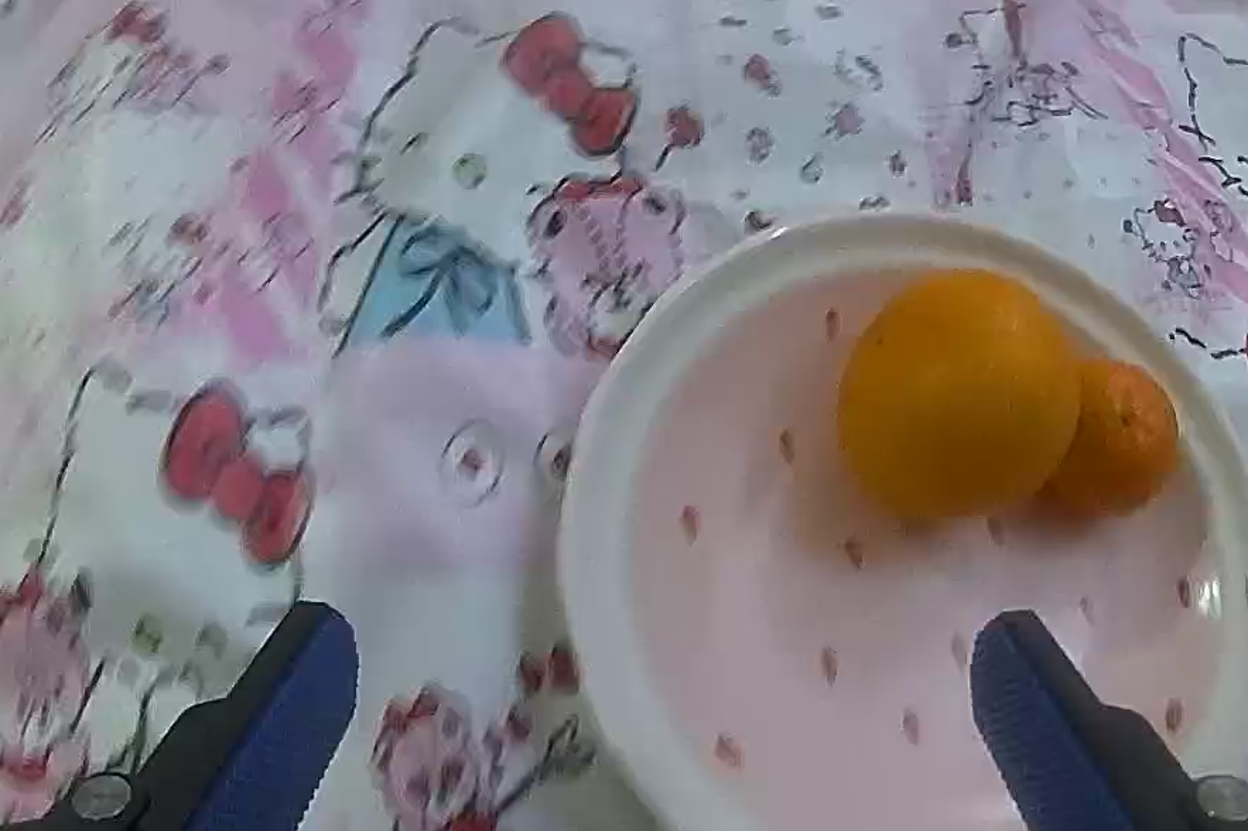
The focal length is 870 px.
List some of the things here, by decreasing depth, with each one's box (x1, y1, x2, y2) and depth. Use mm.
- orange fruit: [1042, 359, 1180, 517]; 207 mm
- orange fruit: [837, 270, 1081, 520]; 192 mm

